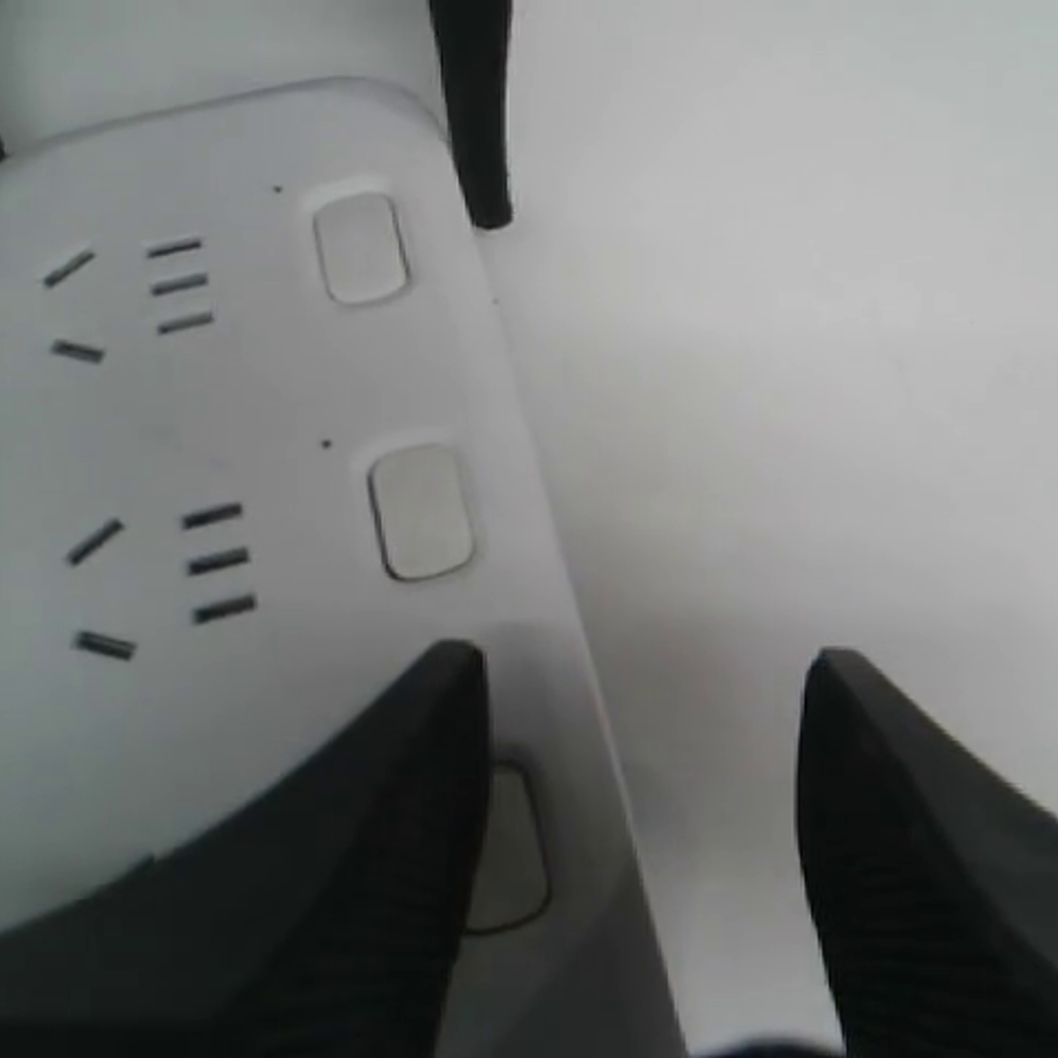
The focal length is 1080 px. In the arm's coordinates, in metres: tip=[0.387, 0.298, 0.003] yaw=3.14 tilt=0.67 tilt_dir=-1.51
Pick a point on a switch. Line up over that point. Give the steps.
Switch: pixel (512, 847)
Going straight down, the gripper lands at: (646, 793)
Offset right in the image ≈ -0.014 m
Offset up in the image ≈ -0.007 m
Image right, in the arm's axes = (cos(yaw), sin(yaw)) = (cos(3.14), sin(3.14)) = (-1.000, 0.002)
Image up, in the arm's axes = (-sin(yaw), cos(yaw)) = (-0.002, -1.000)
Move = offset right · image right + offset up · image up = -0.014 · (-1.000, 0.002) + (-0.007) · (-0.002, -1.000) = (0.014, 0.007) m
New position = tip + move = (0.387, 0.298) + (0.014, 0.007) = (0.401, 0.305) m
Length of the move = √(0.014² + 0.007²) = 0.016 m
Lined up to begin with (within 0.02 m)? 0.016 < 0.02, so yes
